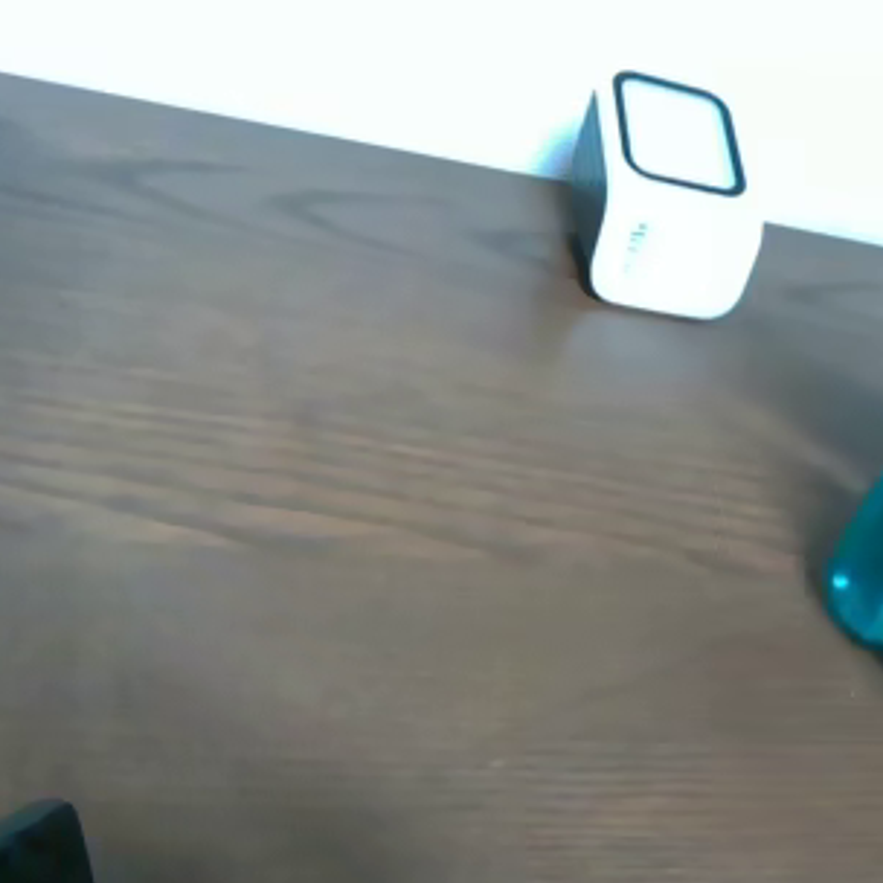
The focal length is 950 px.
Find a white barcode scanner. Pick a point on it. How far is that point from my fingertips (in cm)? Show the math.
Where the fingertips would meet: pixel (524, 857), depth ≈ 9.5 cm
White barcode scanner: pixel (672, 228), depth ≈ 47.4 cm
Ahead = object depth − fingertip depth = 47.4 − 9.5 = 37.9 cm
Right of the fingertips ≈ 7.1 cm
Down from the fingertips ≈ -18.2 cm
Total distance = √(ahead² + right² + down²) = √(37.9² + 7.1² + (-18.2)²) = 42.6 cm
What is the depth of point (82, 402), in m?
0.334
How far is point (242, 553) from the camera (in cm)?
30.4
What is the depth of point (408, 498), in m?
0.345
